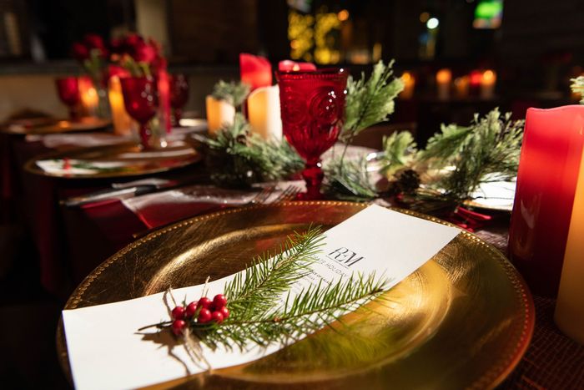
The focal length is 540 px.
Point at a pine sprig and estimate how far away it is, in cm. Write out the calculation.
Location: (277, 300)
Edges: (139, 330), (387, 280)
Span in pixels = √((387 - 139)² + (330 - 280)²) = 253 px
Actual span ≈ 18.3 cm
Distance from the camera = focal length × actual span / span in pixels = 540 × 18.3 / 253 = 39.1 cm
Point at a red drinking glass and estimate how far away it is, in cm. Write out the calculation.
Location: (313, 117)
Edges: (309, 199), (313, 72)
Span in pixels = √((313 - 309)² + (199 - 72)²) = 127 px
Actual span ≈ 14.3 cm
Distance from the camera = focal length × actual span / span in pixels = 540 × 14.3 / 127 = 60.8 cm
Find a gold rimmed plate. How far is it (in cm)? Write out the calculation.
Location: (113, 161)
Edges: (24, 168), (199, 154)
Span in pixels = √((199 - 24)² + (168 - 154)²) = 176 px
Actual span ≈ 26.8 cm
Distance from the camera = focal length × actual span / span in pixels = 540 × 26.8 / 176 = 82.2 cm
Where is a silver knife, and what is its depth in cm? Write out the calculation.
Location: (120, 194)
Edges: (60, 202), (190, 182)
Span in pixels = √((190 - 60)² + (202 - 182)²) = 132 px
Actual span ≈ 15.7 cm
Distance from the camera = focal length × actual span / span in pixels = 540 × 15.7 / 132 = 64.2 cm
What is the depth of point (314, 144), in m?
0.62
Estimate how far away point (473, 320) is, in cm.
36.6
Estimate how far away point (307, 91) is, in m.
0.59
